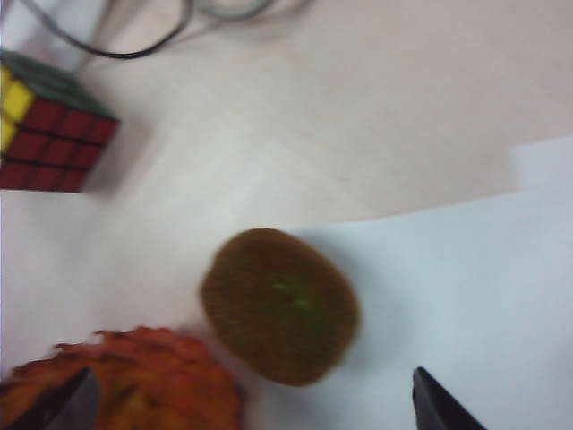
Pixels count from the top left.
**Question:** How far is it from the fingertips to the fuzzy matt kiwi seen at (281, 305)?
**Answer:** roughly 2.6 in

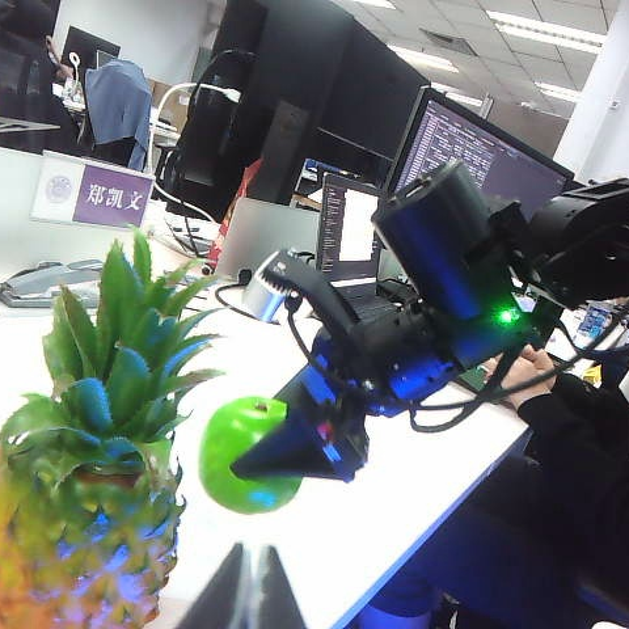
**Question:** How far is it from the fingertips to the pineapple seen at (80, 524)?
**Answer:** roughly 7.4 in

